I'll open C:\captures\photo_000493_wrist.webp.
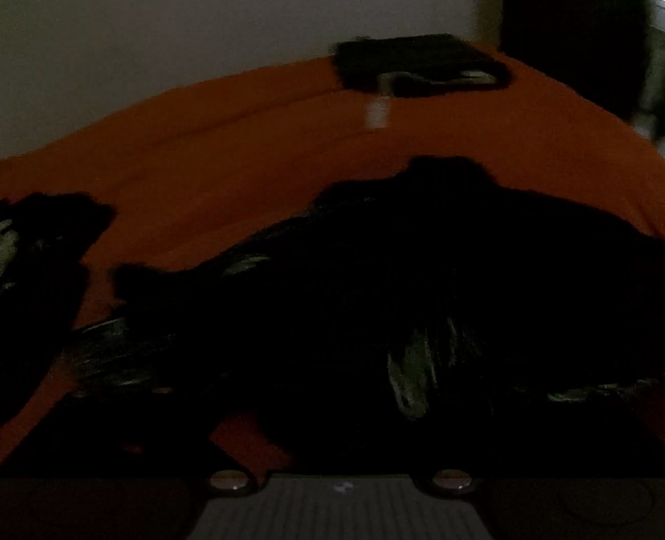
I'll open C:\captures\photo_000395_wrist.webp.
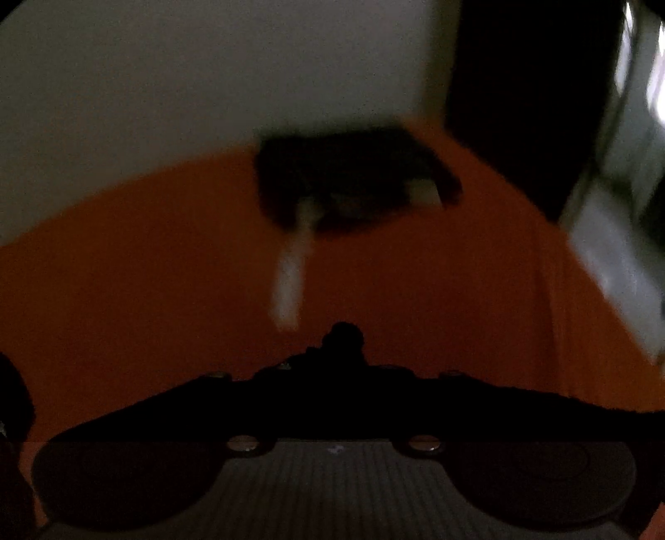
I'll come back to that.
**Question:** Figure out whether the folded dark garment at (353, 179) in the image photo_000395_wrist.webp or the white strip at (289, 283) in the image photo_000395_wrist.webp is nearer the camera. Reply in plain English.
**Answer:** The white strip is nearer.

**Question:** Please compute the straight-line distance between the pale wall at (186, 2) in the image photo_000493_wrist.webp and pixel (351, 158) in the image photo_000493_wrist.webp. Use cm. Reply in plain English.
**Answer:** About 76.8 cm.

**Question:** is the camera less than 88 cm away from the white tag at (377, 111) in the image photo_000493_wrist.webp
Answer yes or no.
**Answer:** yes

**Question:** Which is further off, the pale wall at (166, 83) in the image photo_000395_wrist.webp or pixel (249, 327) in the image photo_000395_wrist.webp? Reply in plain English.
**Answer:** That would be the pale wall at (166, 83) in the image photo_000395_wrist.webp.

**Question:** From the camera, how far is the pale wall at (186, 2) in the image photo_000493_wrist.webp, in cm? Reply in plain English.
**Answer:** The depth is 78.8 cm.

